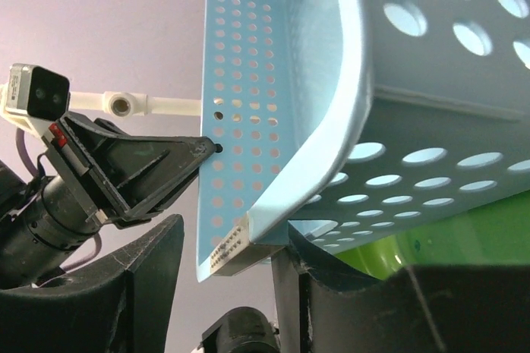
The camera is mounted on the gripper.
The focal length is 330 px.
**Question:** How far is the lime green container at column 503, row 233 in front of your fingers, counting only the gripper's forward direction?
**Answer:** around 0.7 inches

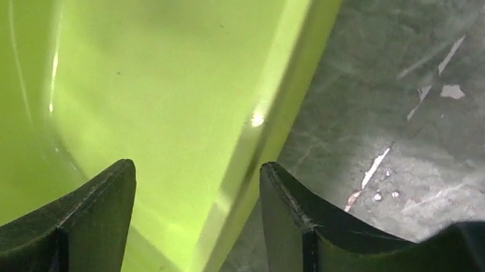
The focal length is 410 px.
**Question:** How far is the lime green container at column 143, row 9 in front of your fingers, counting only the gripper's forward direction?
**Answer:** around 6.4 inches

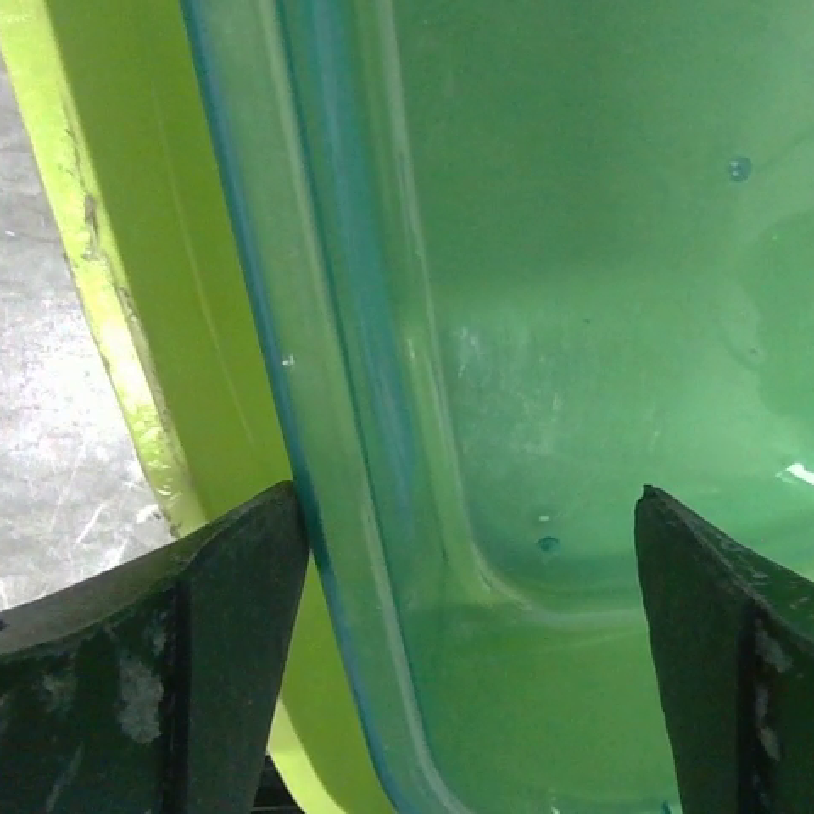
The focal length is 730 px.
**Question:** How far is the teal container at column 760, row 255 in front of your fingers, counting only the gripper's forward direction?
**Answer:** around 4.0 inches

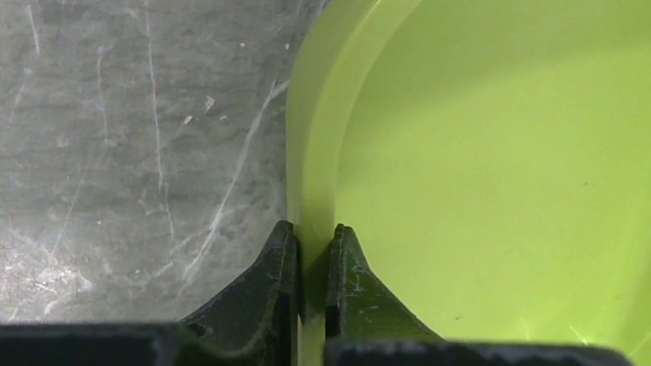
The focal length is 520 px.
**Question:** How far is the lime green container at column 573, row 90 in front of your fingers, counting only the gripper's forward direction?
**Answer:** around 3.8 inches

